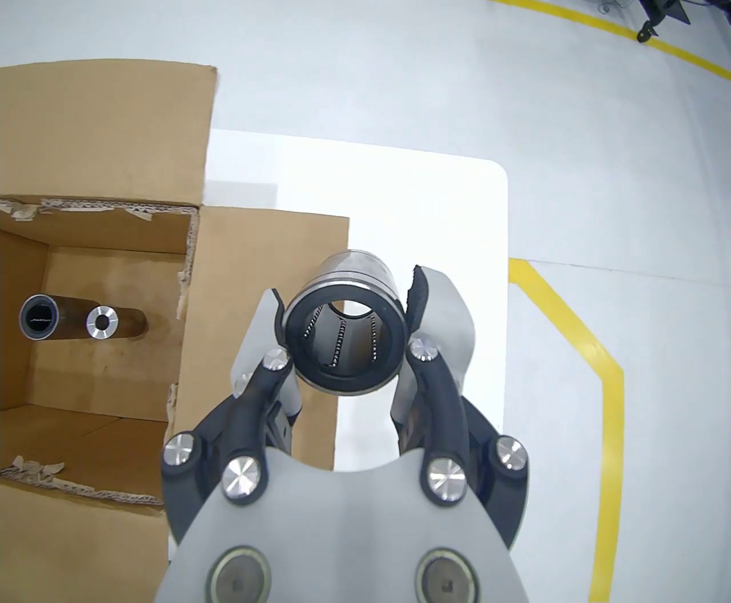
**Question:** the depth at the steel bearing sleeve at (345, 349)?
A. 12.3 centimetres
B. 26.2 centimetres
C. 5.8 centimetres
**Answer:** A

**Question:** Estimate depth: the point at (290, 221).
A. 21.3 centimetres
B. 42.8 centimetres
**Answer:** A

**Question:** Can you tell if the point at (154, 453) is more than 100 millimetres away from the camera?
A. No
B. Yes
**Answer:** B

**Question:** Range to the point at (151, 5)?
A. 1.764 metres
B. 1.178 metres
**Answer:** B

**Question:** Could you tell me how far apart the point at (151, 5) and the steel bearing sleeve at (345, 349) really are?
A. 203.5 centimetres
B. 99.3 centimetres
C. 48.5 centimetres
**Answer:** A

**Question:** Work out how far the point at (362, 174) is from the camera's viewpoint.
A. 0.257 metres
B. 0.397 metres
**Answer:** B

